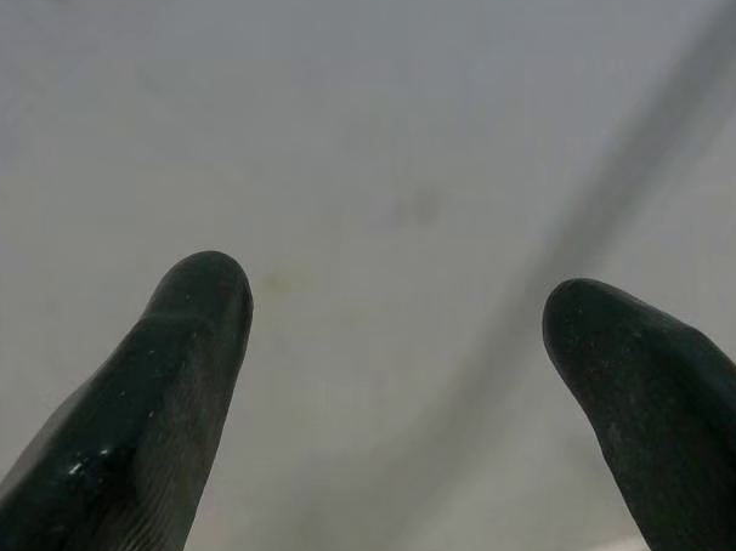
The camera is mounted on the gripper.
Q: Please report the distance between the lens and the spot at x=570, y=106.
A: 262 millimeters
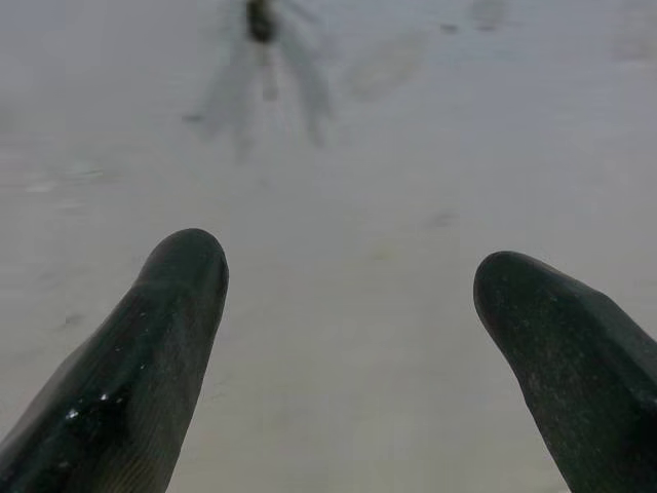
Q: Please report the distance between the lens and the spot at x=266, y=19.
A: 382 millimeters
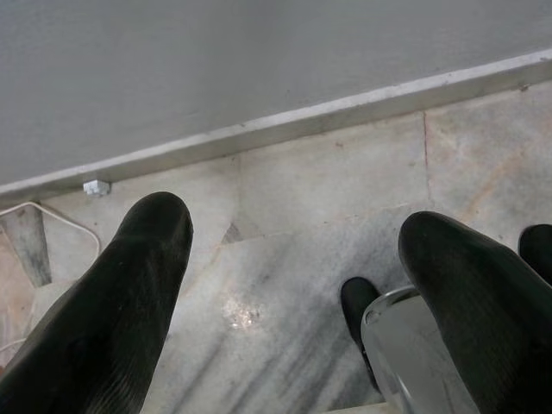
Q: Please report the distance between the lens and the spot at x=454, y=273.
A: 78 millimeters
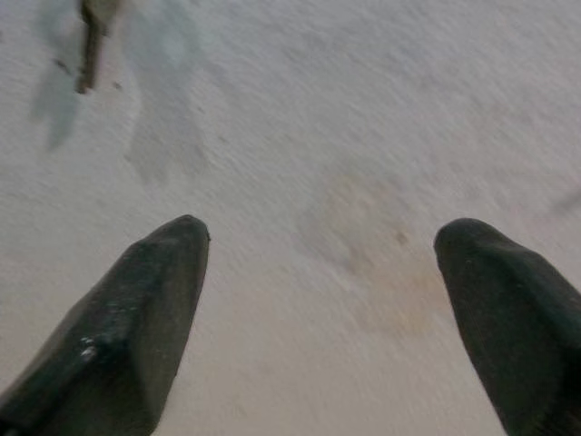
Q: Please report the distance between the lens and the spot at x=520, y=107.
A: 158 millimeters
